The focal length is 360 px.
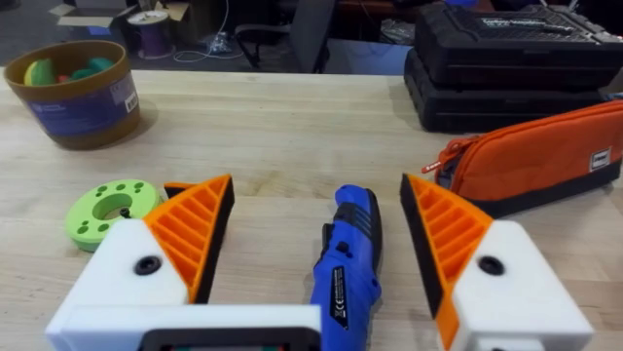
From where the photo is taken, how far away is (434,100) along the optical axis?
46.3 centimetres

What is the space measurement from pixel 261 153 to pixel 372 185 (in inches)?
5.90

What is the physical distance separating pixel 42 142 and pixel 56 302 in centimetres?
27.7

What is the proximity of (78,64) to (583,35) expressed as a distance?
673mm

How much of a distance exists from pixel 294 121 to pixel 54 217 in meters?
0.311

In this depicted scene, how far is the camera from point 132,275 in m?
0.114

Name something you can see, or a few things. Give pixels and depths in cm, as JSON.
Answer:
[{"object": "screwdriver", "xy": [348, 257], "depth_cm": 29.6}]

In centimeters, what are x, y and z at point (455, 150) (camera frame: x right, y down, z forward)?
(13.8, -1.9, 35.3)

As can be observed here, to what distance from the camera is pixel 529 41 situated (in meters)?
0.426

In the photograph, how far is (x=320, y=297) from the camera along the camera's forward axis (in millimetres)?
265

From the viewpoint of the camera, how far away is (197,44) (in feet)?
10.019

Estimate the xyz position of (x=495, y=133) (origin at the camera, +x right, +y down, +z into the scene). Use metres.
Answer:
(0.174, -0.036, 0.343)

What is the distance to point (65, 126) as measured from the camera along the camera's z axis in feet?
1.426

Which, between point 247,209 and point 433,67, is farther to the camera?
point 433,67

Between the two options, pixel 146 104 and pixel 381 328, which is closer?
pixel 381 328

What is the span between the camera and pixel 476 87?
46.0 cm

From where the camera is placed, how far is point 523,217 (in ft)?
1.240
